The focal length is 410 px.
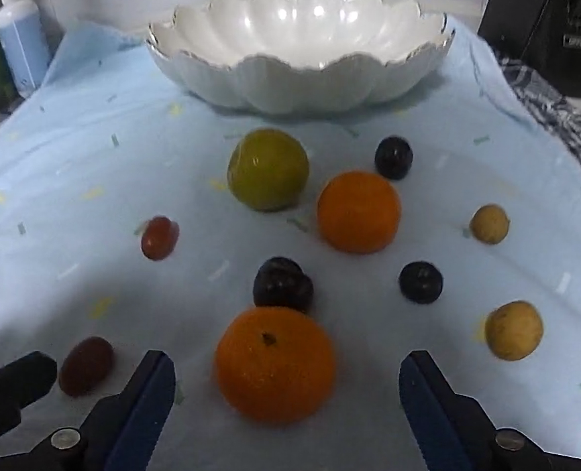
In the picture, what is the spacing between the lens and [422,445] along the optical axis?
0.091 meters

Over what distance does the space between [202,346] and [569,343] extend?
17.8cm

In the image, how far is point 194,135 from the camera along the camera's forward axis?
1.043 feet

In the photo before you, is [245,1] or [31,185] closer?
[31,185]

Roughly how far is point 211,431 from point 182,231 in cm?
12.3

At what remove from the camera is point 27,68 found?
419 mm

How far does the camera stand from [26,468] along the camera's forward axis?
0.191ft

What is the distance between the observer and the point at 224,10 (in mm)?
434

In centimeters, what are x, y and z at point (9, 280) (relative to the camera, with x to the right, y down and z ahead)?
(-17.3, 2.7, 21.2)

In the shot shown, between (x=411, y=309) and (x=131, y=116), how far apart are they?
29.4 centimetres

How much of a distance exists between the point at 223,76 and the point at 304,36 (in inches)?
8.90

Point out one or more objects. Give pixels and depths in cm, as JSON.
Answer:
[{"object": "dark plum", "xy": [282, 281], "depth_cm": 18.3}]

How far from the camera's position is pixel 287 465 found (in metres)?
0.139

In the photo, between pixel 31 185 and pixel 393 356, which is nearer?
pixel 393 356

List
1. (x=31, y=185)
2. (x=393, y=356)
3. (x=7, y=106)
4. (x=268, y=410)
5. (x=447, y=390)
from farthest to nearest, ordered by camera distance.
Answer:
(x=7, y=106) > (x=31, y=185) > (x=393, y=356) > (x=268, y=410) > (x=447, y=390)

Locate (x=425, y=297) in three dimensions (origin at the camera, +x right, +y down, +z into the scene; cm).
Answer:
(6.5, 2.9, 19.0)

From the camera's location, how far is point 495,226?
212 millimetres

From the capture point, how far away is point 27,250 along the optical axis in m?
0.231
